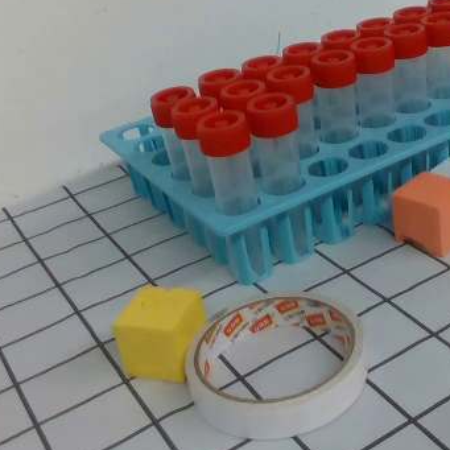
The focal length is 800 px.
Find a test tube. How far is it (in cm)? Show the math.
Position in the image: (189, 110)
Edge pixels: (195, 98), (195, 193)
Size in the image = 193 - 98 = 95 px
True size: about 6.0 cm
Distance from the camera = focal length * true size / size in the image = 800 * 6.0 / 95 = 50.5 cm
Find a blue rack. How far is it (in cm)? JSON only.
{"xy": [354, 176], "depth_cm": 49.7}
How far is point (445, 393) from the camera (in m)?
0.388
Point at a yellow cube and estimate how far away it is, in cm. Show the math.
Position in the image: (160, 321)
Edge pixels: (152, 377), (163, 289)
Size in the image = sqrt((163 - 152)^2 + (377 - 289)^2) = 89 px
True size: about 4.6 cm
Distance from the camera = focal length * true size / size in the image = 800 * 4.6 / 89 = 41.3 cm
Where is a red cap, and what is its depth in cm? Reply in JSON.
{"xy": [162, 100], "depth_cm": 51.1}
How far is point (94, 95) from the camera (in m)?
0.667
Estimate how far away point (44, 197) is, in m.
0.658
